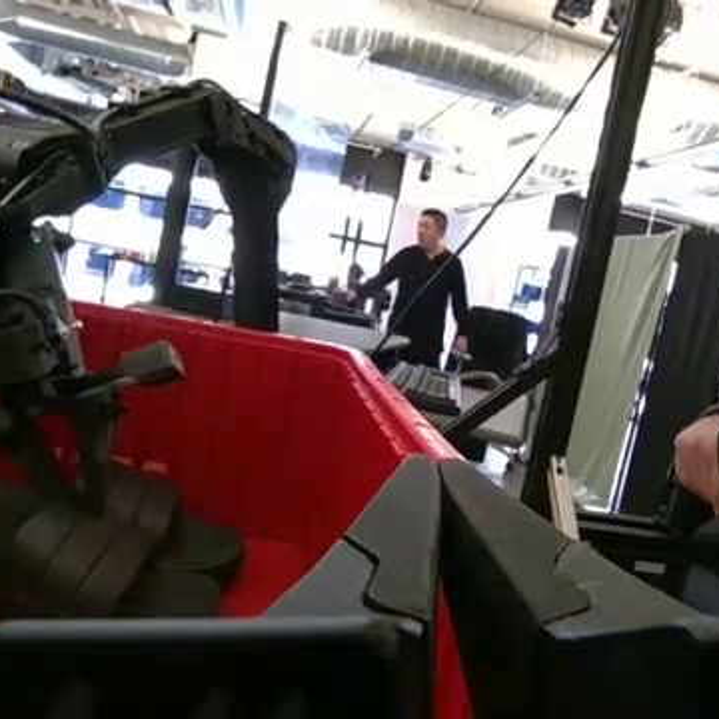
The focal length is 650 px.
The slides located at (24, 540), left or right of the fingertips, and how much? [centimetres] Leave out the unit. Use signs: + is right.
-22.3
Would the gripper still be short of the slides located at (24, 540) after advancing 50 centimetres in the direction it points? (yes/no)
no
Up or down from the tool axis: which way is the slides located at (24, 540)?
down
